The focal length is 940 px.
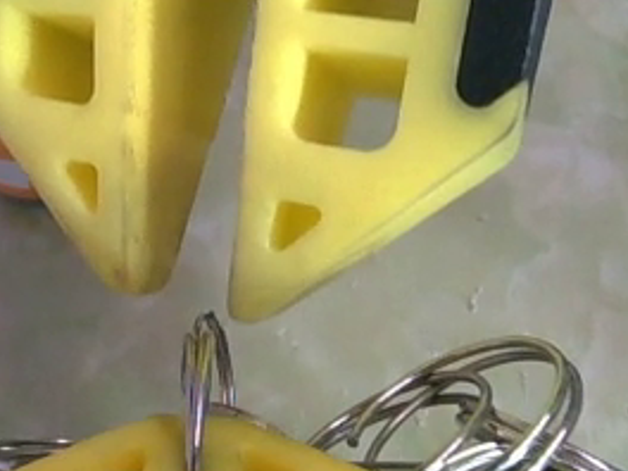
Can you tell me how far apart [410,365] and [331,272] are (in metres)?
0.168

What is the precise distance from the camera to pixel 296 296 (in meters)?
0.099

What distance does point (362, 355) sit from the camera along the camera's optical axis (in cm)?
26.5

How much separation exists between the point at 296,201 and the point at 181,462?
0.029 meters

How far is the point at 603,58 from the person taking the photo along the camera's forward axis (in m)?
0.330

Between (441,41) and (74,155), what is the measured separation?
4.1cm

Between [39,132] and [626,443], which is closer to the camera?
[39,132]

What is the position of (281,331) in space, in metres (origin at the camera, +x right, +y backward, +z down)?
(-0.010, -0.270, 0.027)

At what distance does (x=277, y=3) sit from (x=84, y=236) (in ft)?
0.116

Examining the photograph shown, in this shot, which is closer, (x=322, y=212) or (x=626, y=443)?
(x=322, y=212)

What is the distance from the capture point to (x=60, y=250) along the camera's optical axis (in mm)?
292

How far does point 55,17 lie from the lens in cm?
9.8

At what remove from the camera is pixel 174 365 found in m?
0.266

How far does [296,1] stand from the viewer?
8.8 cm

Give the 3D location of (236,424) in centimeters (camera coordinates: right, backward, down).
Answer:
(-0.7, -9.0, 1.8)

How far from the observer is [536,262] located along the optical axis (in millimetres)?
280

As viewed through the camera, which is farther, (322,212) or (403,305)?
(403,305)
